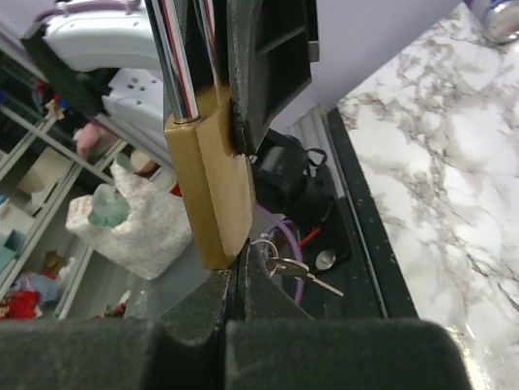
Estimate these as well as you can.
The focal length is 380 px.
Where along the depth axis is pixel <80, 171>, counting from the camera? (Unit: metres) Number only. 2.620
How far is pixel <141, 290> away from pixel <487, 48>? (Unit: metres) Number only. 0.792
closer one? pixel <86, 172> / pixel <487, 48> pixel <487, 48>
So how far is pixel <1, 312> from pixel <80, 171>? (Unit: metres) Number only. 1.140
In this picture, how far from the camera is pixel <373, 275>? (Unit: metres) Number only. 0.428
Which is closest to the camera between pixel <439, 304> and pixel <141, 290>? pixel <439, 304>
